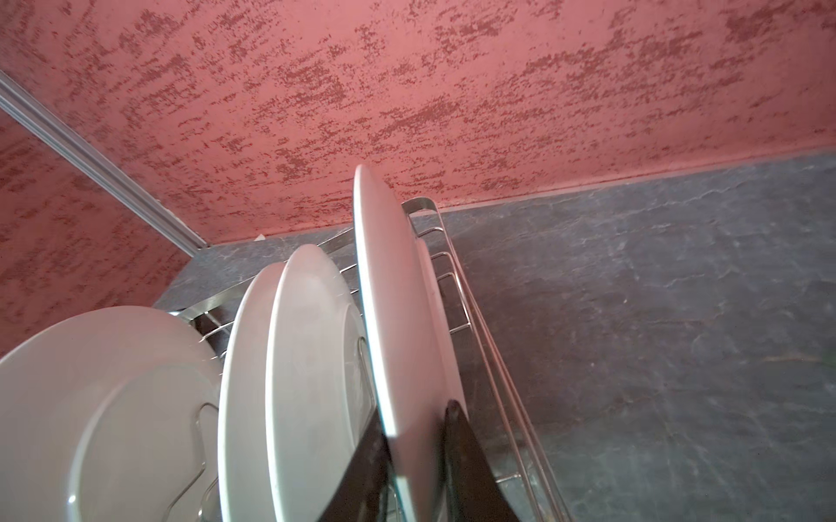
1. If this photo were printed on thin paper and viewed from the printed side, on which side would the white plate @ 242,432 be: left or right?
left
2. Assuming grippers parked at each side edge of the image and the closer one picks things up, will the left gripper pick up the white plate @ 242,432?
yes
